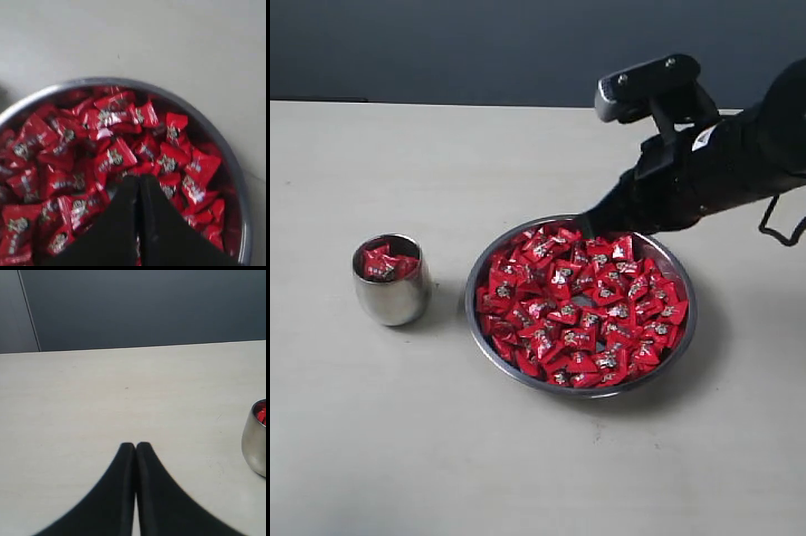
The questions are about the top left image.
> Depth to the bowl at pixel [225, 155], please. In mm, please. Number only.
219
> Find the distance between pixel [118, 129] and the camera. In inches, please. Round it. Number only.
9
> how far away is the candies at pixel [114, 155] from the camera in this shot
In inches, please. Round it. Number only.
9
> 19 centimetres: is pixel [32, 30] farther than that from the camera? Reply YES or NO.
YES
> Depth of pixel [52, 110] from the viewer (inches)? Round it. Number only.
9
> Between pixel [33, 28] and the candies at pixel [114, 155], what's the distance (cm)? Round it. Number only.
19
